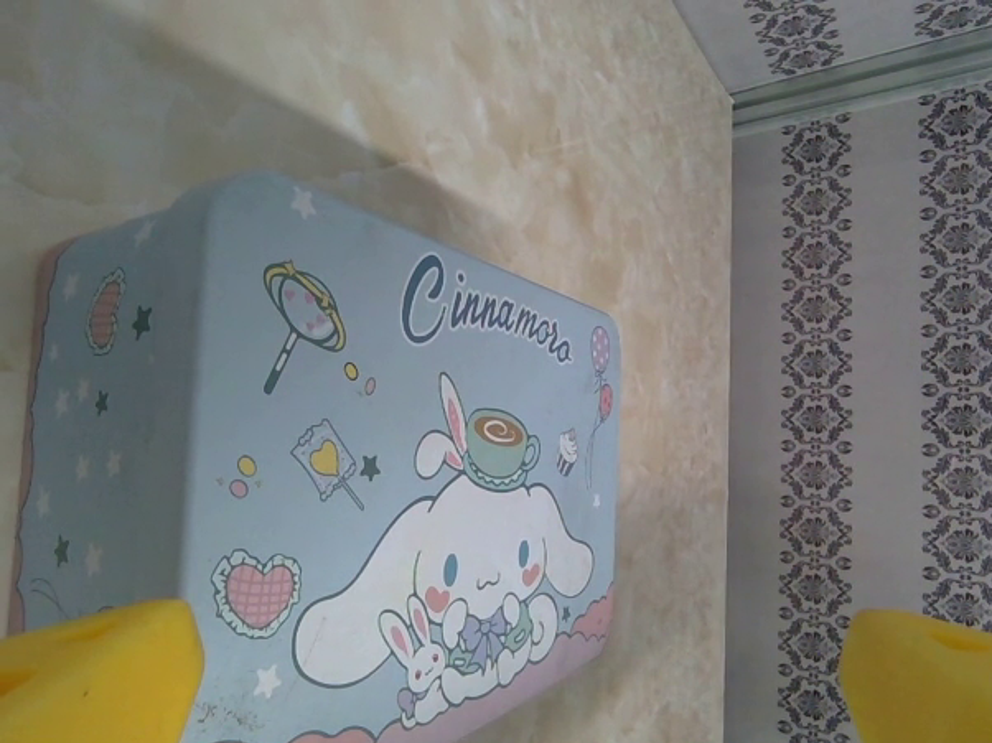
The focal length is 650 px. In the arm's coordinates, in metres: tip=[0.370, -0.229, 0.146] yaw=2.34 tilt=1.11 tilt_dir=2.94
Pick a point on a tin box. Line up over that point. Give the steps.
Tin box: at (330, 495)
Spot straight below the gripper: (272, 591)
Offset right in the picture ≈ 0.012 m
Offset up in the picture ≈ 0.017 m
Picture right, in the arm's axes = (cos(yaw), sin(yaw)) = (cos(2.34), sin(2.34)) = (-0.696, 0.718)
Picture up, in the arm's axes = (-sin(yaw), cos(yaw)) = (-0.718, -0.696)
Move = offset right * picture right + offset up * picture up = 0.012 * (-0.696, 0.718) + 0.017 * (-0.718, -0.696) = (-0.021, -0.003) m
Target = tip + move = (0.370, -0.229) + (-0.021, -0.003) = (0.349, -0.232) m
Distance to move = sqrt((-0.021)^2 + (-0.003)^2) = 0.021 m
Already lined up (within 0.02 m)? 0.021 >= 0.02, so no
